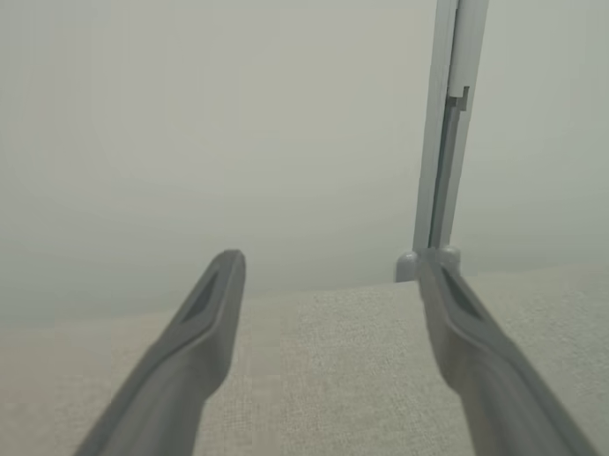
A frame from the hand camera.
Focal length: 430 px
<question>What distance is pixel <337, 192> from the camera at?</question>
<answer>0.636 m</answer>
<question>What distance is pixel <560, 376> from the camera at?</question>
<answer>0.277 m</answer>
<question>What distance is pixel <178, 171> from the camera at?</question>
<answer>0.584 m</answer>
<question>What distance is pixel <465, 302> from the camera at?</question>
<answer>0.088 m</answer>
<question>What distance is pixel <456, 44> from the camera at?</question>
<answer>0.586 m</answer>
